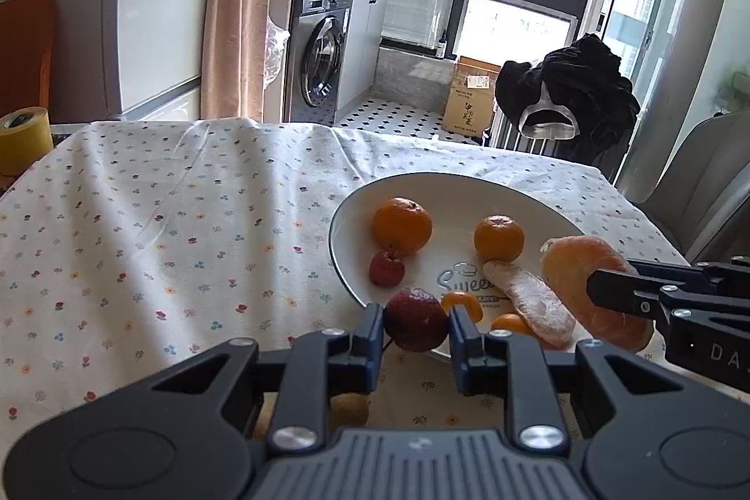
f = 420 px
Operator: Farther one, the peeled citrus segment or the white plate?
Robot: white plate
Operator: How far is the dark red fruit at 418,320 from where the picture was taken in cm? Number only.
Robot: 14.1
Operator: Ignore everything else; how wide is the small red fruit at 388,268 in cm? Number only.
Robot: 2.5
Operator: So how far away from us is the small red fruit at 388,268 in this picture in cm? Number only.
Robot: 28.1
